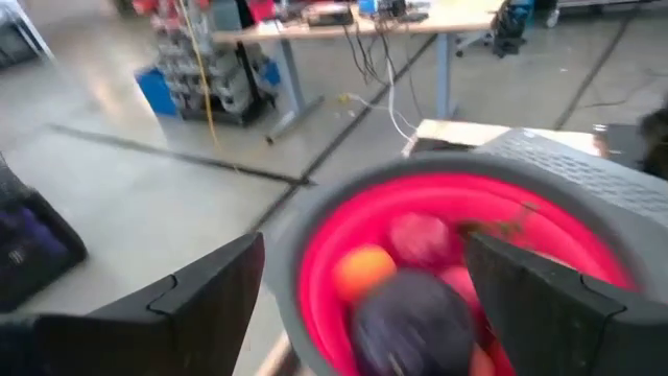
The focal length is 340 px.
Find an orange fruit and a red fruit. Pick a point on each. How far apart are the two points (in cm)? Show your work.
Orange fruit: at (365, 266), depth ≈ 21.8 cm
Red fruit: at (419, 231), depth ≈ 24.2 cm
Offset across the image ≈ 4.5 cm
Depth offset = 24.2 - 21.8 = 2.4 cm
Distance = √(offset across the image² + depth offset²) = √(4.5² + 2.4²) = 5.1 cm
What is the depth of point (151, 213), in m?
2.17
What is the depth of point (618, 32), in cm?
302.0
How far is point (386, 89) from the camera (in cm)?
298.9
